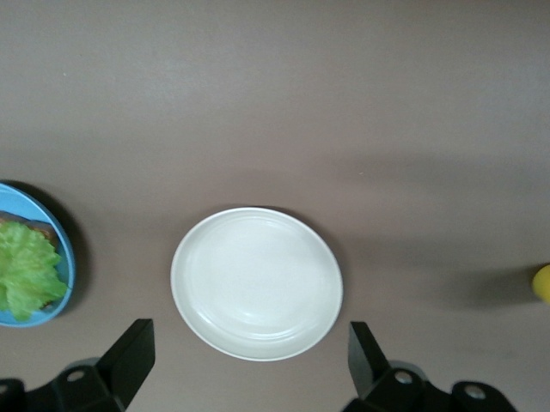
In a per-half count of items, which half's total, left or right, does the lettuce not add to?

Right

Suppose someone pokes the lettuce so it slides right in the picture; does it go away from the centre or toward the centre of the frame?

Toward the centre

